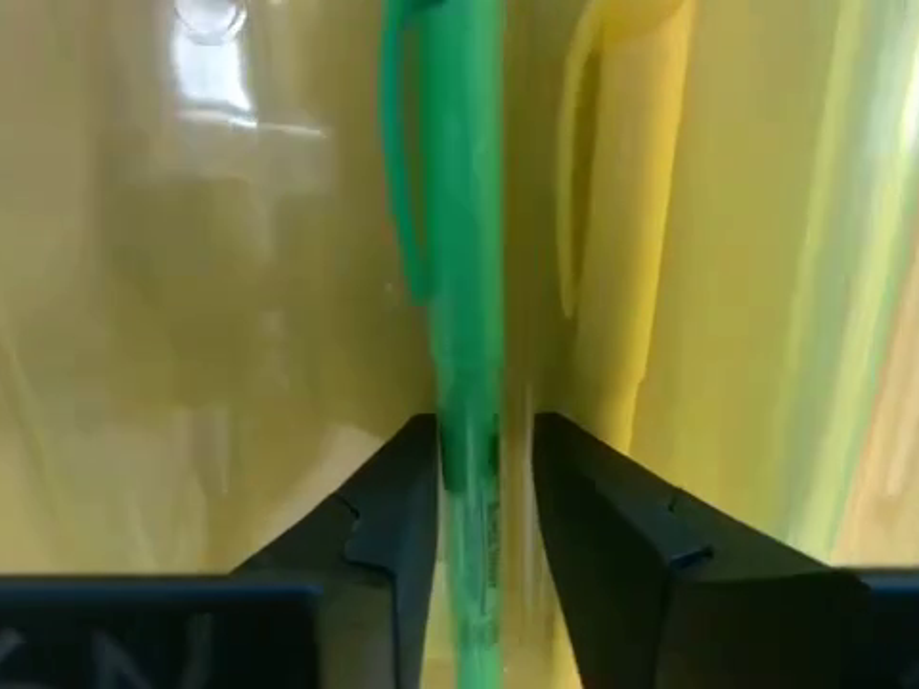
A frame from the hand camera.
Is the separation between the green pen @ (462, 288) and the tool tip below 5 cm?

yes

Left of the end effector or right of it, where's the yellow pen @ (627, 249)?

right

